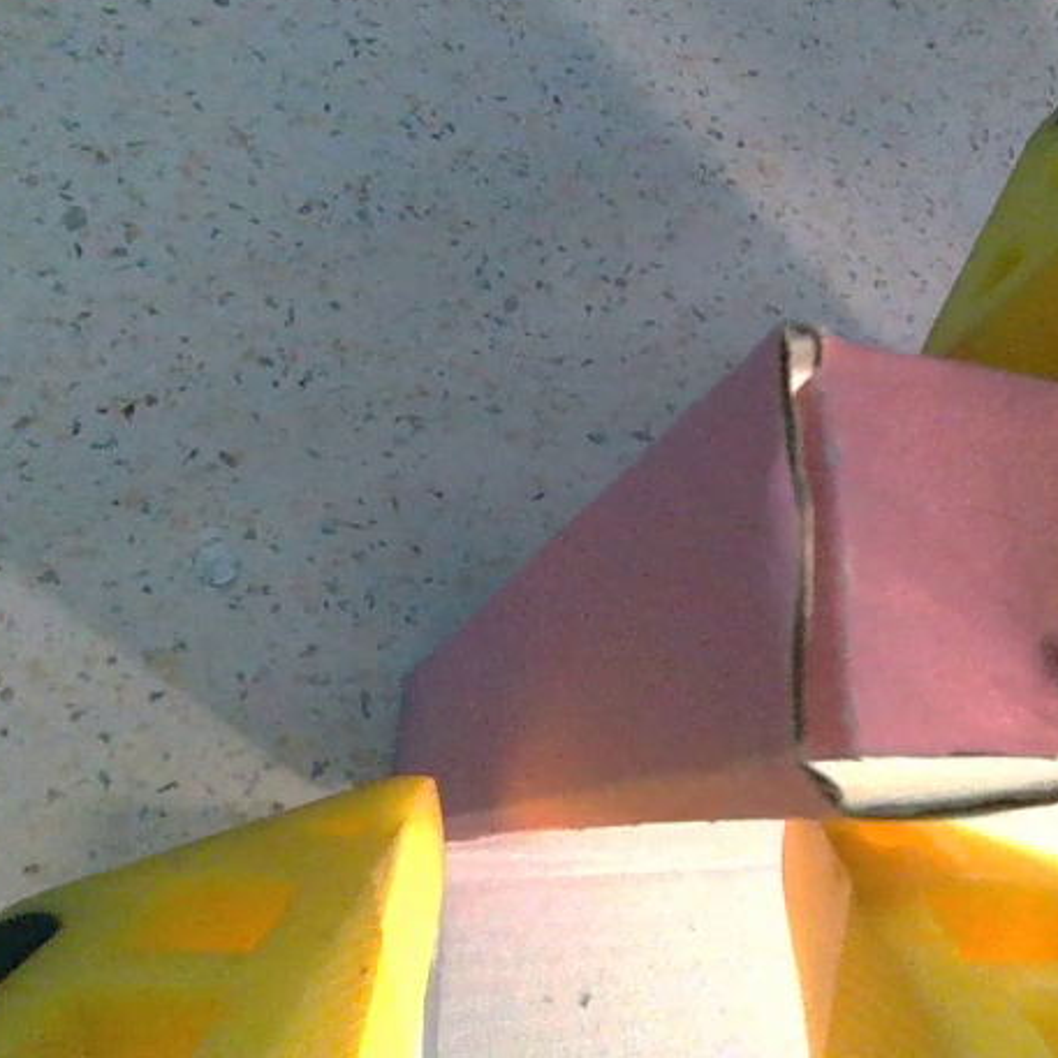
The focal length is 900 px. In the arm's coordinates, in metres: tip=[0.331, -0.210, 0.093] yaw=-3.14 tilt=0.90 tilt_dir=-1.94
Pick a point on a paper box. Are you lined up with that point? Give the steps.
Paper box: at (647, 642)
Going straight down, the gripper lands at: (611, 832)
Gap right in the picture ≈ -0.007 m (measured parallel to the ground, though from here the point appears right of the landing spot)
Gap up in the picture ≈ 0.015 m
Picture right, in the arm's axes = (cos(yaw), sin(yaw)) = (cos(-3.14), sin(-3.14)) = (-1.000, -0.002)
Picture up, in the arm's axes = (-sin(yaw), cos(yaw)) = (0.002, -1.000)
Move = gap right * picture right + gap up * picture up = -0.007 * (-1.000, -0.002) + 0.015 * (0.002, -1.000) = (0.007, -0.015) m
Goal = tip + move = (0.331, -0.210) + (0.007, -0.015) = (0.338, -0.225) m
Length of the move = sqrt(0.007^2 + (-0.015)^2) = 0.017 m
Lined up (within 0.02 m)? 0.017 < 0.02, so yes
